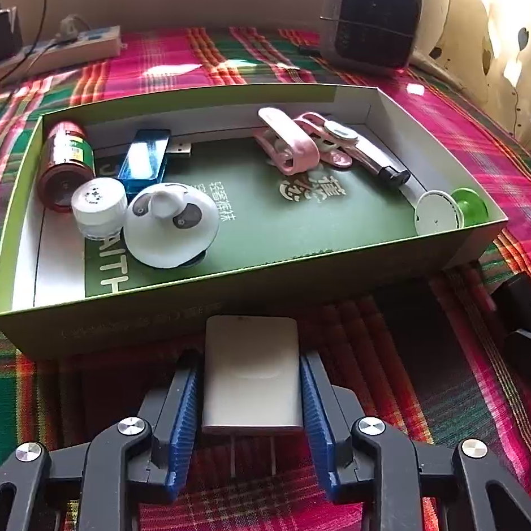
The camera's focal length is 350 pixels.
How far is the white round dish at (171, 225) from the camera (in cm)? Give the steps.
Physical size ≈ 3.9 cm
Edge pixels: (165, 269), (177, 182)
Size in the image = √((177 - 165)² + (269 - 182)²) = 88 px
Distance = focal length · physical size / size in the image = 350 · 3.9 / 88 = 15.5 cm
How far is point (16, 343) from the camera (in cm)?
10.4
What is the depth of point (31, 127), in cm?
22.2
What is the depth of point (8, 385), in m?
0.111
